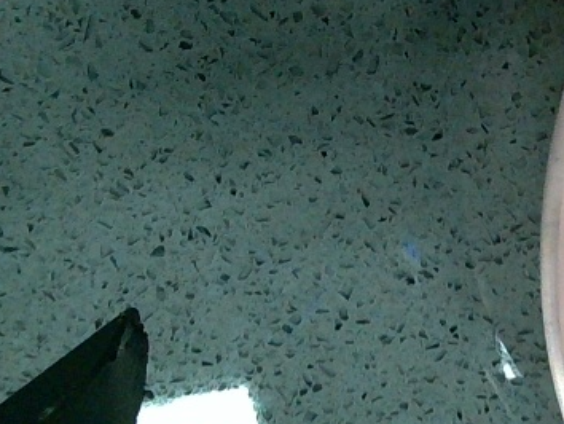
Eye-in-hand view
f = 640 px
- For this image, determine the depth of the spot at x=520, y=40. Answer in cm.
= 13.1
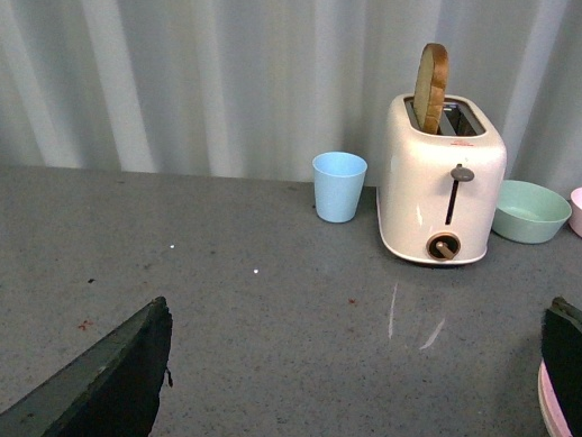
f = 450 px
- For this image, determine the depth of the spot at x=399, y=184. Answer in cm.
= 52.8
